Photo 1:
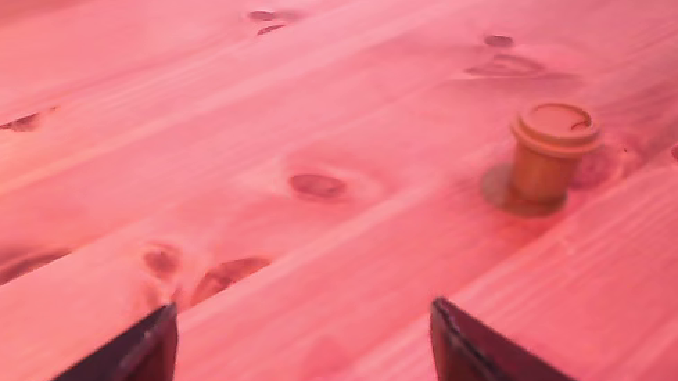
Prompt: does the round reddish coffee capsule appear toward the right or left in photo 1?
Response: right

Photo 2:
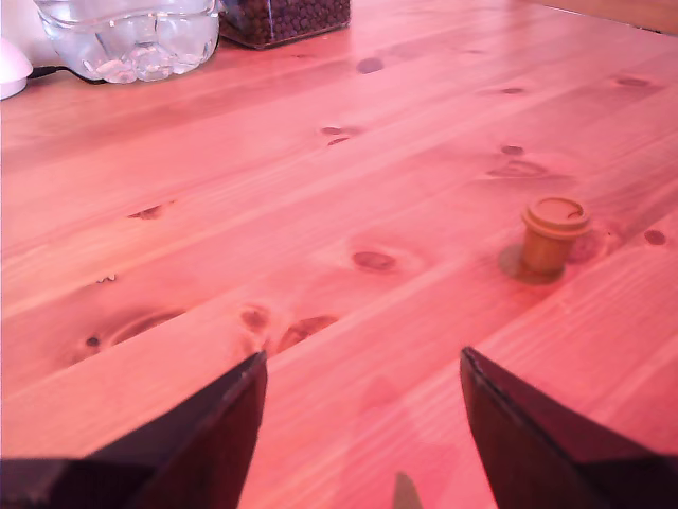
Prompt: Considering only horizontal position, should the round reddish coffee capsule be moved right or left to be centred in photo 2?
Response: left

